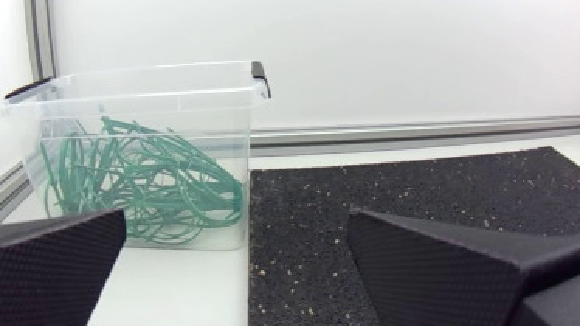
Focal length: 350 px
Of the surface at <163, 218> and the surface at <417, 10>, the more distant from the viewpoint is the surface at <417, 10>.
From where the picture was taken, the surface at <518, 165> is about 51.7 centimeters away.
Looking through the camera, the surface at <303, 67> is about 60.3 centimeters away.
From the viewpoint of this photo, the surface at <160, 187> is 31.8 centimeters away.
